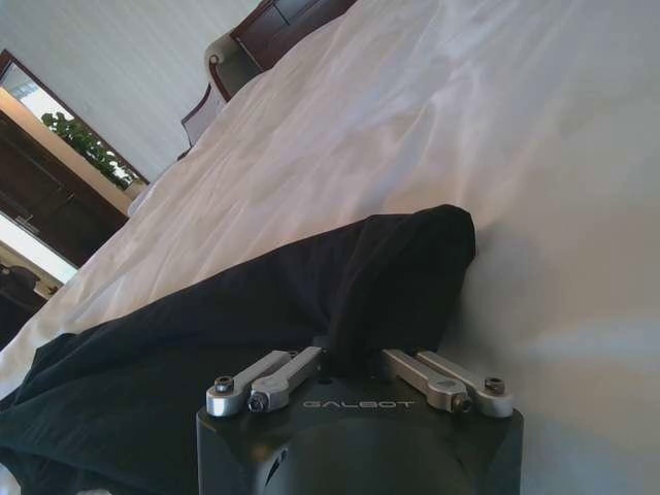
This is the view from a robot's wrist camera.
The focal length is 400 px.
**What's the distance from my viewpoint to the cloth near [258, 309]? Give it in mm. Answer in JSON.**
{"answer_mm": 265}

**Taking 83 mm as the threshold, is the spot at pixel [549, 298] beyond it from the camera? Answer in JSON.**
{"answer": true}

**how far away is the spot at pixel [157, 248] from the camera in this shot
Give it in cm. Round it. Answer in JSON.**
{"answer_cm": 61}

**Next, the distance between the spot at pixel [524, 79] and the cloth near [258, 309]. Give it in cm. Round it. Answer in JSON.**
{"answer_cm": 23}

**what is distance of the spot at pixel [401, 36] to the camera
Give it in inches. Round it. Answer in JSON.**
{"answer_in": 22}

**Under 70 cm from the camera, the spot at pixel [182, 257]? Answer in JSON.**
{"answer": true}

